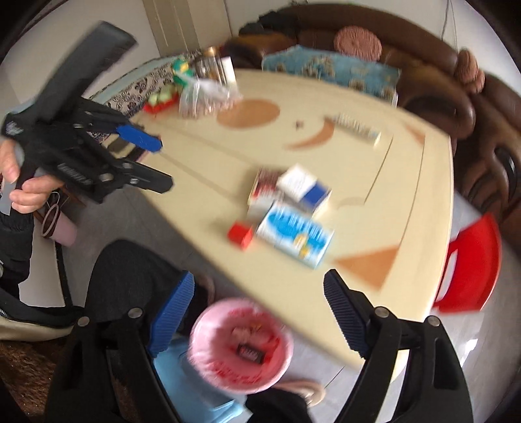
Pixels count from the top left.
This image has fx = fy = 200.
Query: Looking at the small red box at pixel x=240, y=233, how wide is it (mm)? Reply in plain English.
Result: A grasp on the small red box at pixel x=240, y=233 requires a jaw opening of about 41 mm.
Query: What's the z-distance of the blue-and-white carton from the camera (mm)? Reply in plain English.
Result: From the viewpoint of this photo, the blue-and-white carton is 306 mm away.
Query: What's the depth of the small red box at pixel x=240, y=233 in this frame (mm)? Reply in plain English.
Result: Along the camera's viewing axis, the small red box at pixel x=240, y=233 is 316 mm out.
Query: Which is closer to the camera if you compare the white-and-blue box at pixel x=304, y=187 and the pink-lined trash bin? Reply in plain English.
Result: The white-and-blue box at pixel x=304, y=187 and the pink-lined trash bin differ in depth, and the closer of them is the white-and-blue box.
